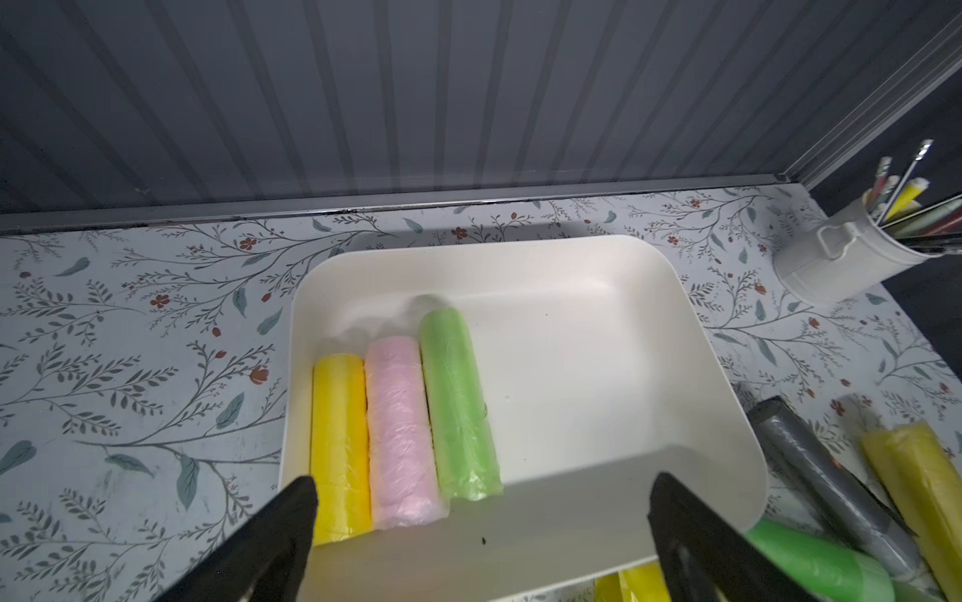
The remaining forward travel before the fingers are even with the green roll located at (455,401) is 15.1 centimetres.
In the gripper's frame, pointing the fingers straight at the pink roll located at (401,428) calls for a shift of 6.2 centimetres left and 11.5 centimetres down.
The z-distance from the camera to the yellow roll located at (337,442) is 25.6 centimetres.
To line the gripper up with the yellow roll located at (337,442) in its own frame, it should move 10.8 centimetres left and 11.7 centimetres down.
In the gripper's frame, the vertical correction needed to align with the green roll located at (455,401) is 10.7 centimetres down.
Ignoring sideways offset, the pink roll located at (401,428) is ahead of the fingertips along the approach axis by 13.1 centimetres.
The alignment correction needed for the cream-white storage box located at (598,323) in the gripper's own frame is 13.7 centimetres right and 11.0 centimetres down.
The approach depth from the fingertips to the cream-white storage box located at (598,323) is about 27.3 centimetres.
